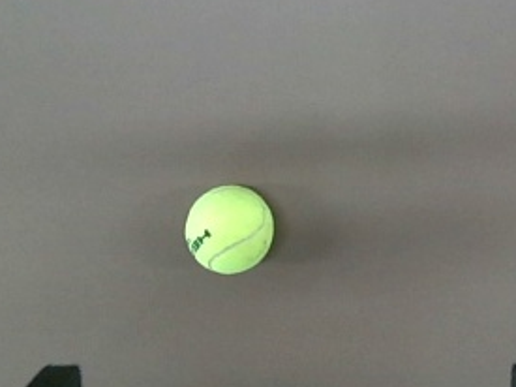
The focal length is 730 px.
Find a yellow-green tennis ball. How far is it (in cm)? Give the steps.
Position in the image: (229, 226)
Opposite edges: (186, 230), (273, 230)
Size in pixels = 273 - 186 = 87 px
Real size ≈ 6.4 cm
Distance from the camera = focal length * real size / size in pixels = 730 * 6.4 / 87 = 53.7 cm
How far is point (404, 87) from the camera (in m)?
0.572
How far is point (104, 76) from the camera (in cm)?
56.9
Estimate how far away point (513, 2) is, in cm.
56.1
